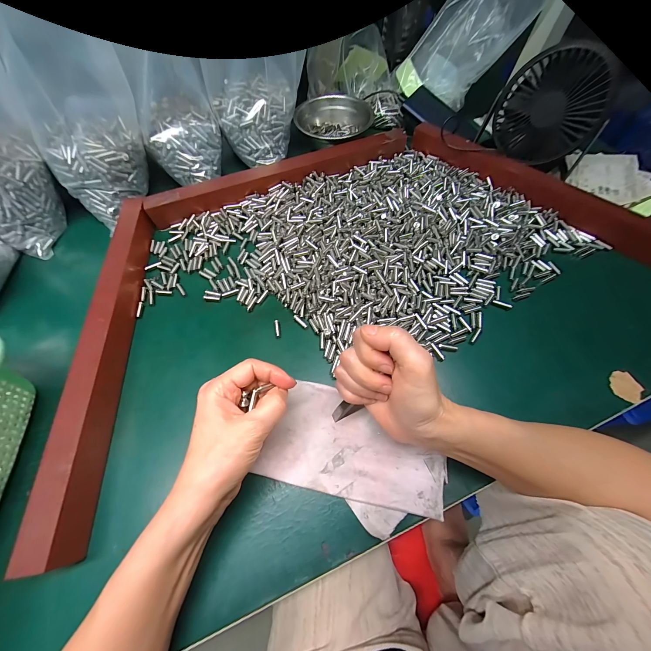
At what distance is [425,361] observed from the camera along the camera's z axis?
182mm

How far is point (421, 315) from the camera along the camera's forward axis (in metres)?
0.31

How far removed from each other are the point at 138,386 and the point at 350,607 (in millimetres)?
353

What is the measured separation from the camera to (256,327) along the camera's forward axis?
0.32 metres

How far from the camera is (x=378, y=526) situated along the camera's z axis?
22.3 cm

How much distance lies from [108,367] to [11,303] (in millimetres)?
207

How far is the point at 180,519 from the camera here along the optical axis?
169 mm

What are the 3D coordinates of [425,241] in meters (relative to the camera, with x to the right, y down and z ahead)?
(0.126, -0.107, 0.345)

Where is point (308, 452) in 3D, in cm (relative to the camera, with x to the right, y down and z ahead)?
(-1.6, 11.7, 25.0)

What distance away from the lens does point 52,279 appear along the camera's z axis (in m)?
0.38

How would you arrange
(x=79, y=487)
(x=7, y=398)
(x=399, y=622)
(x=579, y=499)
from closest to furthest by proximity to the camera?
(x=579, y=499) < (x=79, y=487) < (x=7, y=398) < (x=399, y=622)

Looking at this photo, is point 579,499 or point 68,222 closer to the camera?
point 579,499

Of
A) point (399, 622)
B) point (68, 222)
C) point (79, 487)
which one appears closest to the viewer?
point (79, 487)

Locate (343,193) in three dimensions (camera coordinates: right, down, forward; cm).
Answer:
(2.6, -19.6, 40.6)

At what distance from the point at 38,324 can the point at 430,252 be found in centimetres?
52.1

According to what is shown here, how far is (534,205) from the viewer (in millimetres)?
375

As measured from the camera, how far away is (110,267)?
0.32 meters

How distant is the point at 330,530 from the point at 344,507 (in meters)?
0.02

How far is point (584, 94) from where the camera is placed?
32.8 cm

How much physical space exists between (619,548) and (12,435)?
457 mm

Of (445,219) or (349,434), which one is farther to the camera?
(445,219)

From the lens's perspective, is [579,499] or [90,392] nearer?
[579,499]

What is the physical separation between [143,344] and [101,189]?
234 mm
